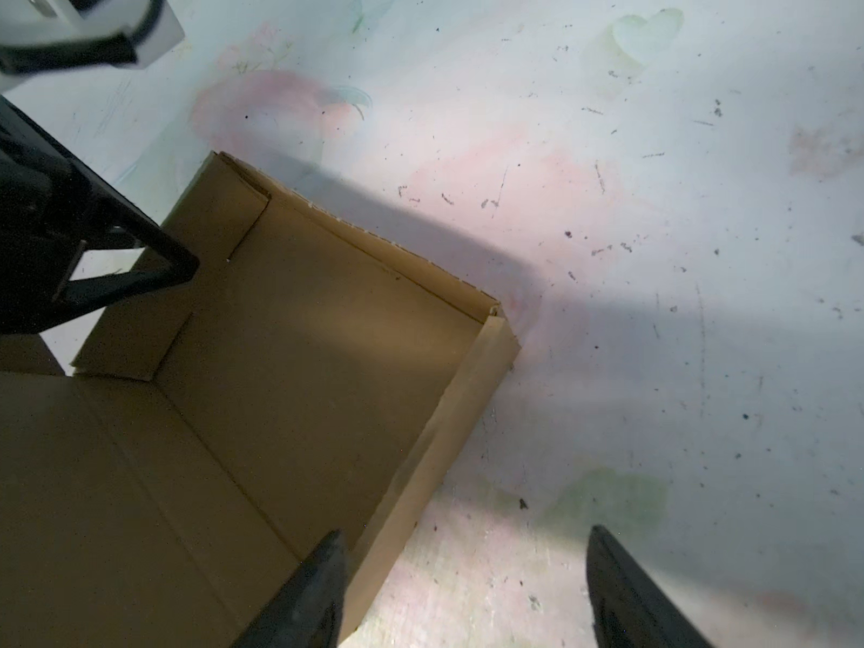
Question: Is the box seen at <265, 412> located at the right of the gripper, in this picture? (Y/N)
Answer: N

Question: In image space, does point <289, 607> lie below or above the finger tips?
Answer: below

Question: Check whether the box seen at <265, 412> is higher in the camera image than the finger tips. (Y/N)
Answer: Y

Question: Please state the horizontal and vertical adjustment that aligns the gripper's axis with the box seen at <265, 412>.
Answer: left by 4.2 in and down by 1.5 in

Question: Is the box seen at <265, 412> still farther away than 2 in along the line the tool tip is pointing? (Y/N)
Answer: Y

